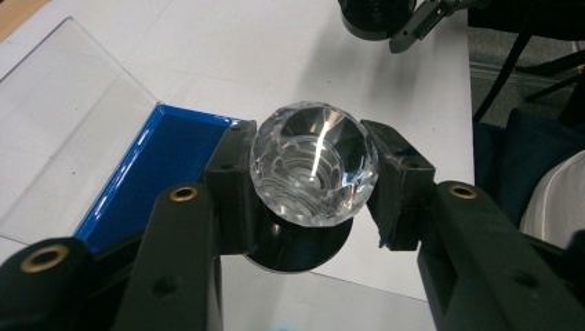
Query: I need to know which of the spot at <355, 18> and the stamp seen at <313, 164> is farther from the camera.
Result: spot at <355, 18>
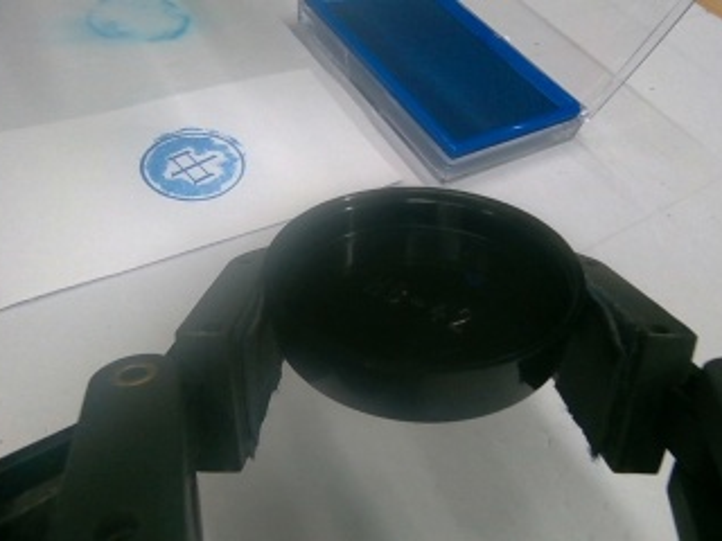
Query: I need to know which of the spot at <470, 499> and the black cap seen at <420, 298> is farther from the camera.
Result: spot at <470, 499>
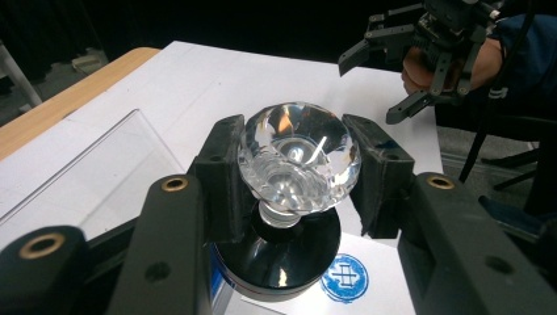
Query: I need to know which of the spot at <16, 28> and the spot at <226, 59> is farther from the camera.
Result: spot at <16, 28>
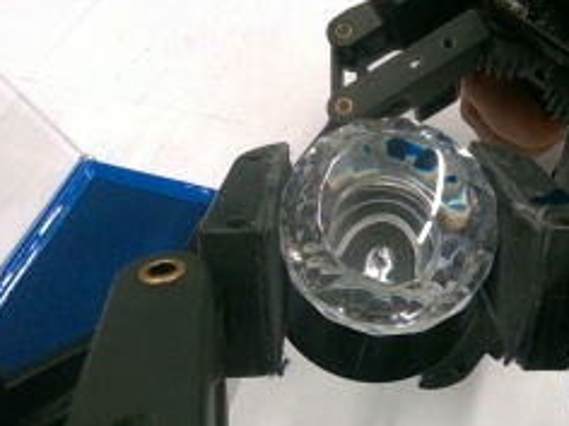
Query: I need to know which of the spot at <201, 49> and the spot at <203, 335> is farther from the camera.
Result: spot at <201, 49>
